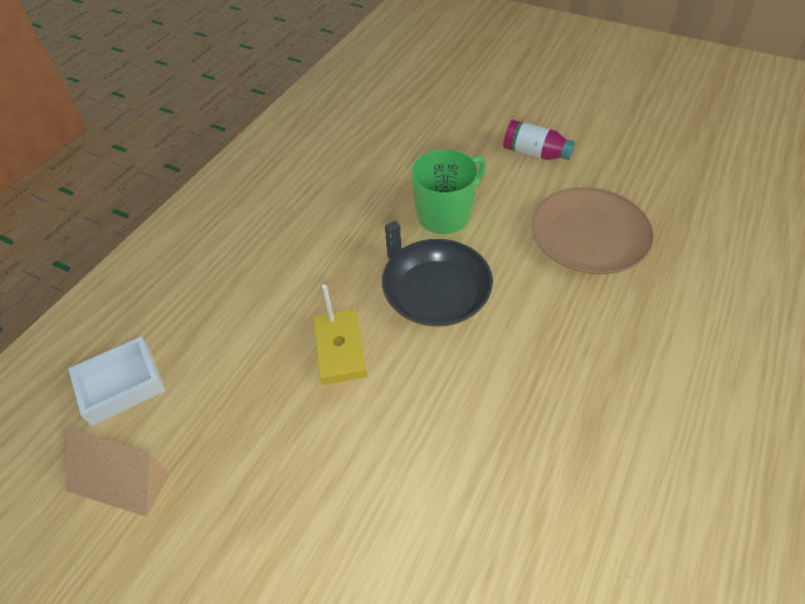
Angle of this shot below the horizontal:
52°
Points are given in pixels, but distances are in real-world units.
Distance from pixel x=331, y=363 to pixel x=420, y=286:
17 centimetres
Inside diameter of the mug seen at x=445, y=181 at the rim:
9 centimetres
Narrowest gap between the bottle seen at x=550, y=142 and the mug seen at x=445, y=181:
10 centimetres
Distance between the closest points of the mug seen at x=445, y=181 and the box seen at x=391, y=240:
5 centimetres
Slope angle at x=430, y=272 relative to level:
0°
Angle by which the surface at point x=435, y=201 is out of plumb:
1°
